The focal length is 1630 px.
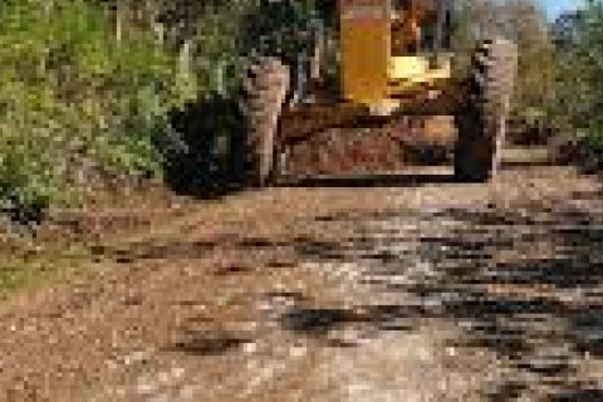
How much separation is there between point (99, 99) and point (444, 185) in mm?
4265

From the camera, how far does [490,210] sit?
1375 cm

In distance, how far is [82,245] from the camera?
514 inches

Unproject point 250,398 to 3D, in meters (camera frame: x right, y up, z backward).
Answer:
(-0.25, -0.98, -8.14)

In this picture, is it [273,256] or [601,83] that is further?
[601,83]

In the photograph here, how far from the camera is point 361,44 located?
15.9 metres

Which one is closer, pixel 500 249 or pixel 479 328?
pixel 479 328

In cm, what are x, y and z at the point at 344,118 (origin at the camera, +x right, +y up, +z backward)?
(42, 80, -1584)

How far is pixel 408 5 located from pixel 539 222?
5.06 metres

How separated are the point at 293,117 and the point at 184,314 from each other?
21.3 ft

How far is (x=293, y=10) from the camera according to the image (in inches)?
709

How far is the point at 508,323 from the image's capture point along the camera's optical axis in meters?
9.50

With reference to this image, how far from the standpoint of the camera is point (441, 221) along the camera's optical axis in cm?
1302

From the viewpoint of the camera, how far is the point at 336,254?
11629 millimetres

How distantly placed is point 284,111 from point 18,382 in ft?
26.4

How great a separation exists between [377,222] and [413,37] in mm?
5149

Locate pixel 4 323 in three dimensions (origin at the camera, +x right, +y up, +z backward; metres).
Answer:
(-1.82, -0.75, -10.06)

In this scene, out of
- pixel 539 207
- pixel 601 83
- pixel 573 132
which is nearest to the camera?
pixel 539 207

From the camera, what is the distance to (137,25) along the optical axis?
28.3m

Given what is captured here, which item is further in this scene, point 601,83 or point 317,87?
point 601,83

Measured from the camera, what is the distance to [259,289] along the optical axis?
34.1 feet

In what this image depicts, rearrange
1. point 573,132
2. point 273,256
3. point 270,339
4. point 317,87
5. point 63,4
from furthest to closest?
point 573,132
point 63,4
point 317,87
point 273,256
point 270,339

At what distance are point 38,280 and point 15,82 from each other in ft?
16.7
